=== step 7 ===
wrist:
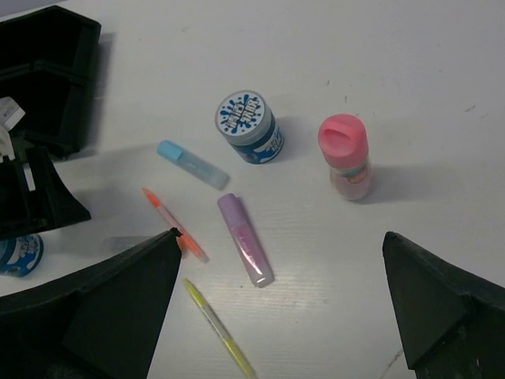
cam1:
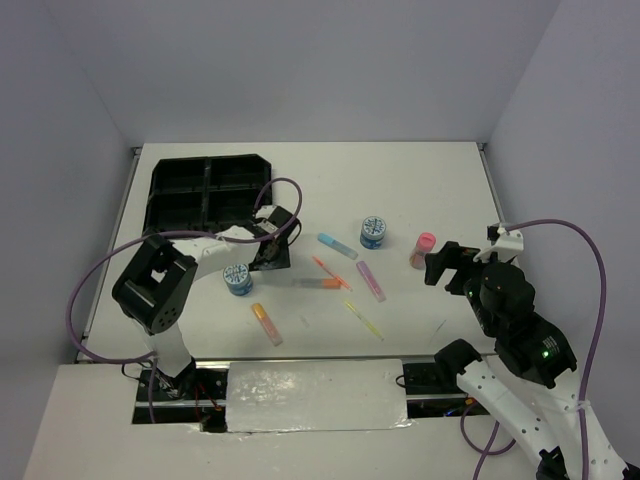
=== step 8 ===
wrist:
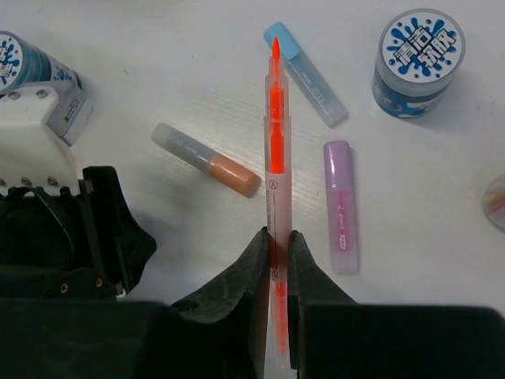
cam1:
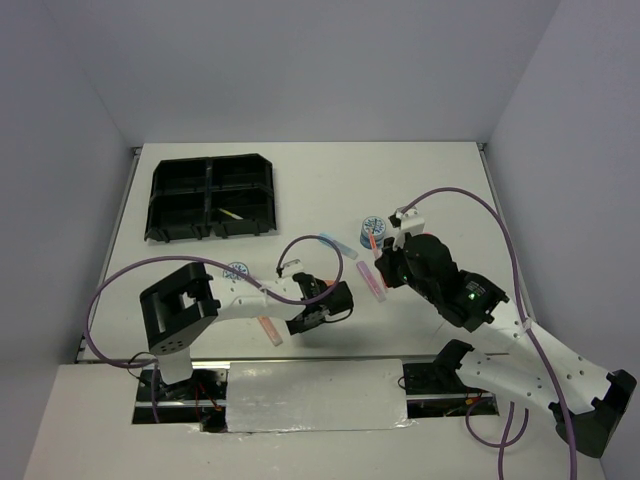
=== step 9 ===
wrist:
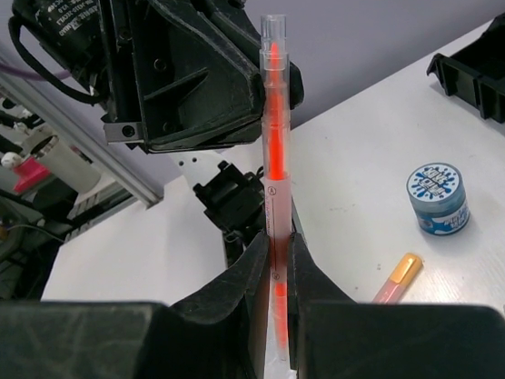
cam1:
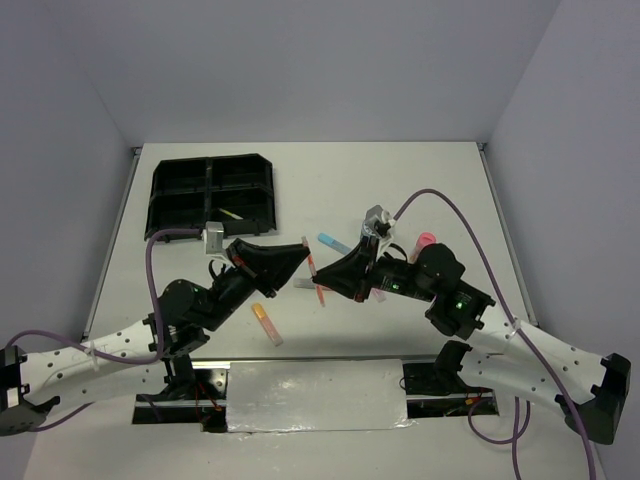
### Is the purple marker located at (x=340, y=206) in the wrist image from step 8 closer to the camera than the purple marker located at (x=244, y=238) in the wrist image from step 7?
Yep

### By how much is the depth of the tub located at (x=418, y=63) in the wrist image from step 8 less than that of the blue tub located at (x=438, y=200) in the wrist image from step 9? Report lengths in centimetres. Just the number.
14.0

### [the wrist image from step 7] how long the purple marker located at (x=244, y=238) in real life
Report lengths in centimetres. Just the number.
11.8

